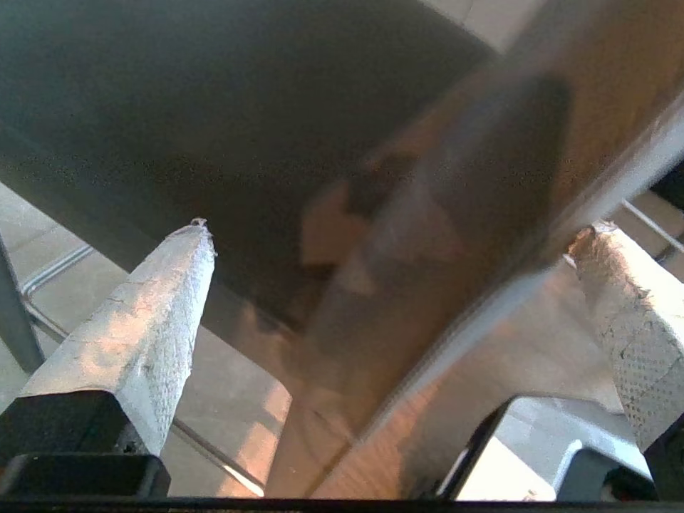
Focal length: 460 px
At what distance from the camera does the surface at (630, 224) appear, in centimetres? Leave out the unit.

134.9

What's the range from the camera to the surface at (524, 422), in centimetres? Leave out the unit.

56.5

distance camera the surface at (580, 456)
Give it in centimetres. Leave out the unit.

55.5

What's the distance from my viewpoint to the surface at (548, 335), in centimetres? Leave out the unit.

102.7

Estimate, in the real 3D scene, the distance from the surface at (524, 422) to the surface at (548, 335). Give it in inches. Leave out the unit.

20.5

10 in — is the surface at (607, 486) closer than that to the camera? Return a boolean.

False

